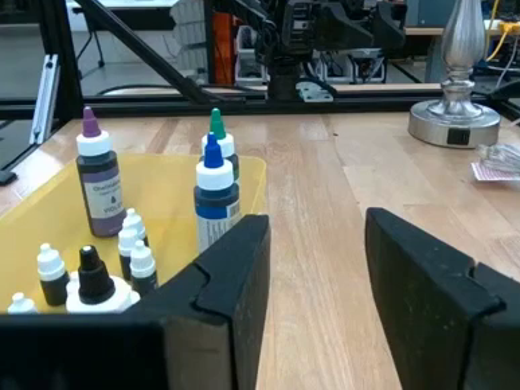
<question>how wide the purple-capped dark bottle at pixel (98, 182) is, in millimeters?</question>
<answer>33mm wide.</answer>
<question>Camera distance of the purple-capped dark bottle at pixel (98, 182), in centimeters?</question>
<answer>Roughly 37.8cm.</answer>
